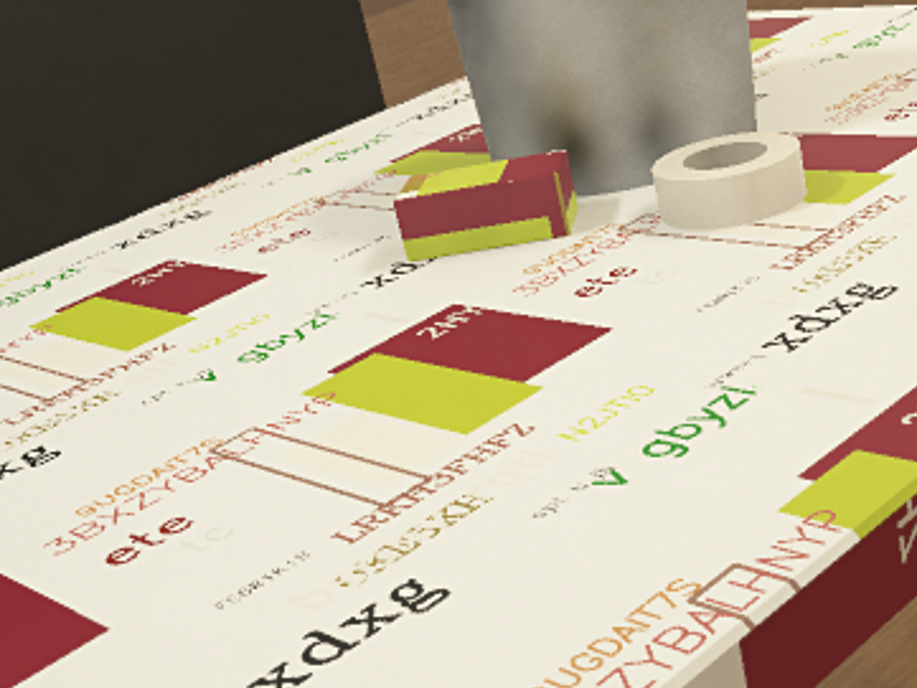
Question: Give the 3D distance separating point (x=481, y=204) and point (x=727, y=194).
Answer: 96 millimetres

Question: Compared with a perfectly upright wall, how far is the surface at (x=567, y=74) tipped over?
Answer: 3°

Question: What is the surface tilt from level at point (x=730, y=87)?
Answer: 86°

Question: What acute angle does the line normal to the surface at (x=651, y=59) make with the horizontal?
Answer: 3°

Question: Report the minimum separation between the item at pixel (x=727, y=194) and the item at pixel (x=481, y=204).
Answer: 34 millimetres

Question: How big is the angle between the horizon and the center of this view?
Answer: 20°

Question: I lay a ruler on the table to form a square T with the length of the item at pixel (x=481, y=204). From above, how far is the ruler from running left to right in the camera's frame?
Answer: 76°

